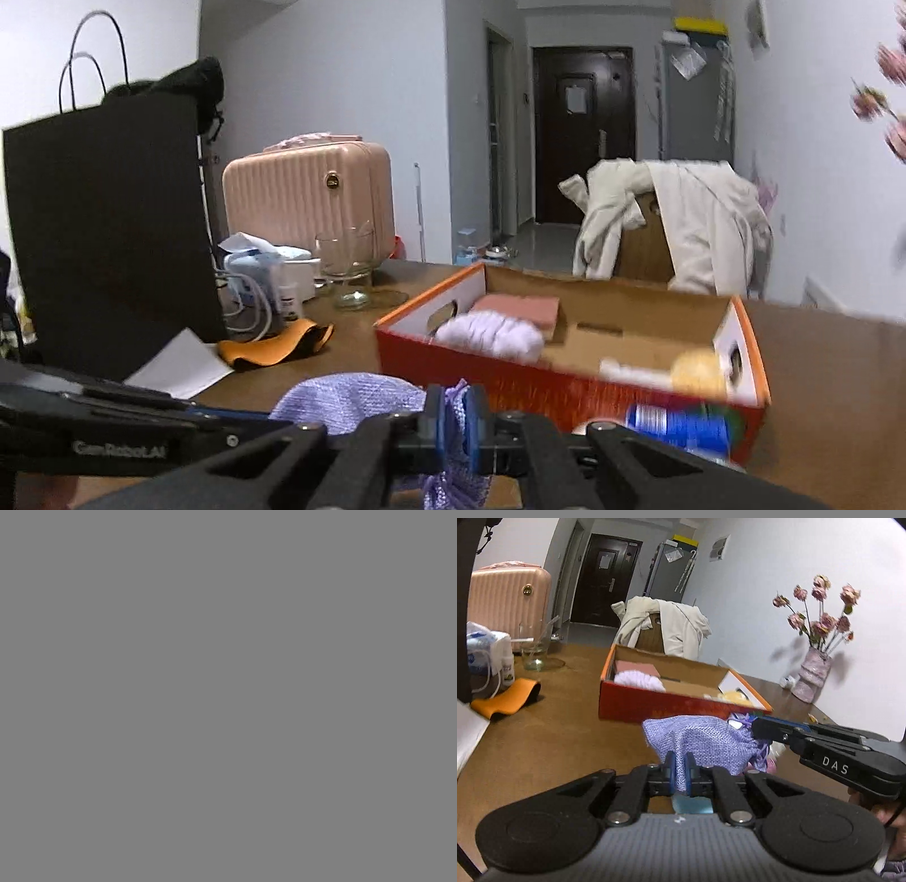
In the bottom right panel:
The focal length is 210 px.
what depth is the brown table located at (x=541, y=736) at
Around 249 mm
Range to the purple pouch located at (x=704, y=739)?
Around 170 mm
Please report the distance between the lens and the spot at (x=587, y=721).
Around 314 mm
